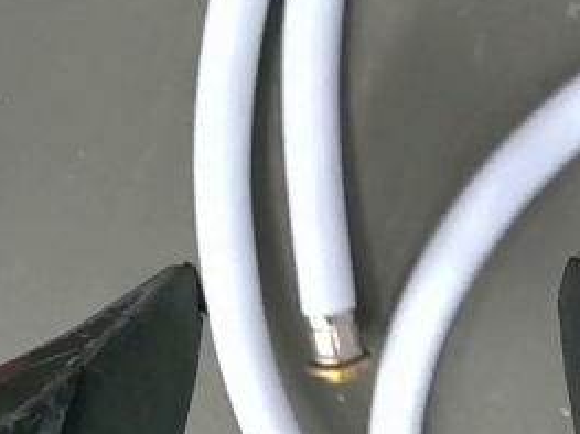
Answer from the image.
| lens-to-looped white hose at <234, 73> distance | 21.0cm. |
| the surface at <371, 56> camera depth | 21.3cm. |
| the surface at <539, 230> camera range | 21.2cm. |
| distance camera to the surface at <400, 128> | 21.6cm. |
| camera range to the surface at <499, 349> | 22.4cm. |
